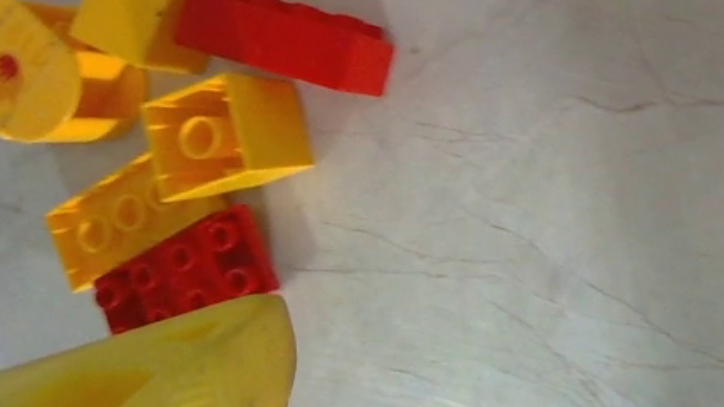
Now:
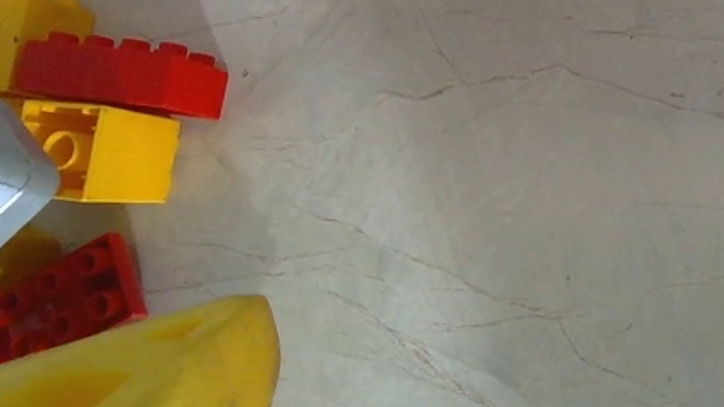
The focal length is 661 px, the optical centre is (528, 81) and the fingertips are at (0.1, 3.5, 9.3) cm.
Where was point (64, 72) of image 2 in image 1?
[229, 32]
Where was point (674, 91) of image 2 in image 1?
out of view
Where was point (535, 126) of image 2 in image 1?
out of view
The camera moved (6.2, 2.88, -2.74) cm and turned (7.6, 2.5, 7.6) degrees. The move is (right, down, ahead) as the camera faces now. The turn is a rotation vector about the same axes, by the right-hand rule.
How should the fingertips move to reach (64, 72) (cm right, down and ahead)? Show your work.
In image 1: (229, 32)
Lens distortion: small
Without the rotation = (229, 32) rotated by (-7.6, -2.5, -7.6) degrees = (195, 162)
Shift in x = 195 - 64 = 131 px
Pixels from centre = 195 - 528 = -333 px
Depth = (focal length × move right - pixels from centre × move ahead) / shift = (661 × 6.2 - (-333) × (-2.74)) / 131 = (4098.2 - 912.42) / 131 = 3185.78 / 131 = 24.3 cm
Right of the camera ≈ -17.3 cm
Down from the camera ≈ -0.3 cm
From the fingertips = (right, down, depth) - fingertips = (-17.3, -0.3, 24.3) - (0.1, 3.5, 9.3) = (-17.4, -3.8, 15.0) cm
Between the fingers? no
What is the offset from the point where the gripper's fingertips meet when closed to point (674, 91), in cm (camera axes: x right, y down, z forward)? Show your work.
In image 1: out of view, so can't triangulate
Depth by eye ≈ 22.7 cm
Right of the camera = (x - centre x) × depth / focal length = (674 - 528) × 22.7 / 661 = 5.0 cm
Down from the camera = (y - centre y) × depth / focal length = (91 - 81) × 22.7 / 661 = 0.3 cm
From the fingertips = (right, down, depth) - fingertips = (5.0, 0.3, 22.7) - (0.1, 3.5, 9.3) = (4.9, -3.2, 13.4) cm
Between the fingers? no
